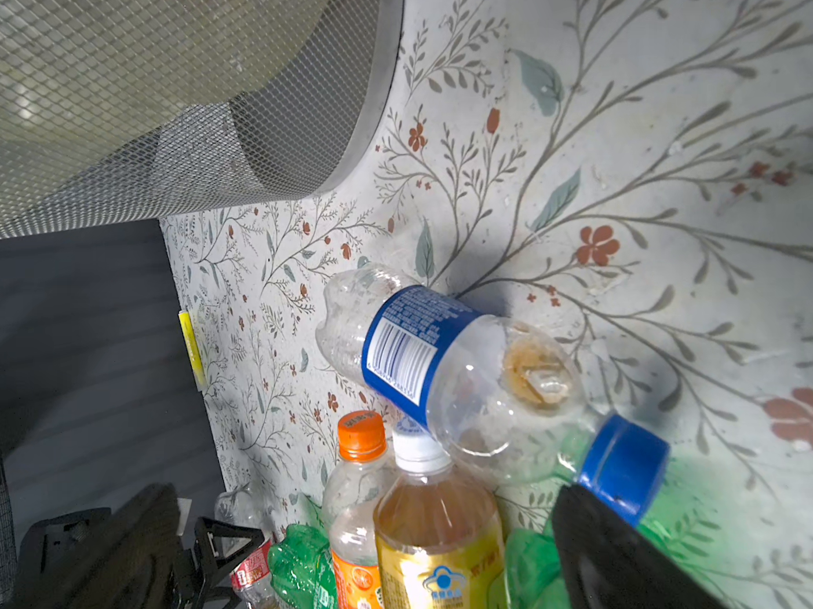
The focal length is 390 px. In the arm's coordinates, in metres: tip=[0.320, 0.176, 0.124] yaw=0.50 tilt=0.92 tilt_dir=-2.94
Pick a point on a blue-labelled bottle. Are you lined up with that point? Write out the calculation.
Blue-labelled bottle: at (500, 380)
Where the gripper would land if it went straight down: (519, 415)
Gap right in the picture ≈ -0.009 m
Gap up in the picture ≈ 0.008 m
Picture right, in the arm's axes = (cos(yaw), sin(yaw)) = (cos(0.50), sin(0.50)) = (0.878, 0.479)
Picture up, in the arm's axes = (-sin(yaw), cos(yaw)) = (-0.479, 0.878)
Move = gap right × picture right + gap up × picture up = -0.009 × (0.878, 0.479) + 0.008 × (-0.479, 0.878) = (-0.012, 0.003) m
New position = tip + move = (0.320, 0.176) + (-0.012, 0.003) = (0.308, 0.179) m
Distance to move = √((-0.012)² + 0.003²) = 0.012 m
Lined up (within 0.02 m)? 0.012 < 0.02, so yes
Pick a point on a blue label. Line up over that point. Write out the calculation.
Blue label: at (419, 322)
Where the gripper would land if it went straight down: (519, 415)
Gap right in the picture ≈ -0.051 m
Gap up in the picture ≈ 0.018 m
Picture right, in the arm's axes = (cos(yaw), sin(yaw)) = (cos(0.50), sin(0.50)) = (0.878, 0.479)
Picture up, in the arm's axes = (-sin(yaw), cos(yaw)) = (-0.479, 0.878)
Move = gap right × picture right + gap up × picture up = -0.051 × (0.878, 0.479) + 0.018 × (-0.479, 0.878) = (-0.053, -0.009) m
New position = tip + move = (0.320, 0.176) + (-0.053, -0.009) = (0.267, 0.167) m
Distance to move = √((-0.053)² + (-0.009)²) = 0.054 m
Lined up before the move (within 0.02 m)? 0.054 ≥ 0.02, so no
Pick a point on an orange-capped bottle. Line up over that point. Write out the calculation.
Orange-capped bottle: at (365, 473)
Where the gripper would land if it went straight down: (519, 415)
Gap right in the picture ≈ -0.104 m
Gap up in the picture ≈ -0.092 m
Picture right, in the arm's axes = (cos(yaw), sin(yaw)) = (cos(0.50), sin(0.50)) = (0.878, 0.479)
Picture up, in the arm's axes = (-sin(yaw), cos(yaw)) = (-0.479, 0.878)
Move = gap right × picture right + gap up × picture up = -0.104 × (0.878, 0.479) + (-0.092) × (-0.479, 0.878) = (-0.047, -0.131) m
New position = tip + move = (0.320, 0.176) + (-0.047, -0.131) = (0.273, 0.045) m
Distance to move = √((-0.047)² + (-0.131)²) = 0.139 m
Lined up before the move (within 0.02 m)? 0.139 ≥ 0.02, so no
